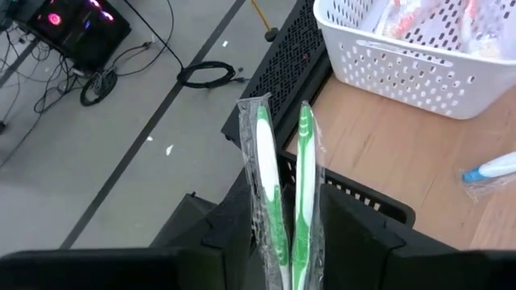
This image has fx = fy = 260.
Q1. how far do the fingers have to go forward to get to the blue-tipped toothbrush @ column 492, row 168
Report lengths in inches.
A1. 3.0 in

